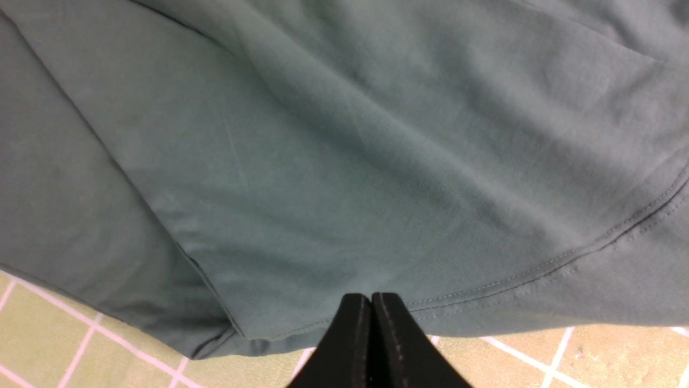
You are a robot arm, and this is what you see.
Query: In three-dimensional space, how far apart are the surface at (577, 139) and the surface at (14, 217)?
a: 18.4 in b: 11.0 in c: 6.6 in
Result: b
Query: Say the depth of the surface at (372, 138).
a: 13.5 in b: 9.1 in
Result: b
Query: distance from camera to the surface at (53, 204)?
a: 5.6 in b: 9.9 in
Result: b
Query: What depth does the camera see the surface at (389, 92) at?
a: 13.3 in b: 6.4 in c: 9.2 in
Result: c
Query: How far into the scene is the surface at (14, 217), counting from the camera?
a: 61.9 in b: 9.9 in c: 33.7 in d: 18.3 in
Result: b
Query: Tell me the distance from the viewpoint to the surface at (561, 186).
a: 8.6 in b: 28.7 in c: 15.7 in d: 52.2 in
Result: a
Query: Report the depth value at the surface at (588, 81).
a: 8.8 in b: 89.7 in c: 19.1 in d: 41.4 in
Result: a
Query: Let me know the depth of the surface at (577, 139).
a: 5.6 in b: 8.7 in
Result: b
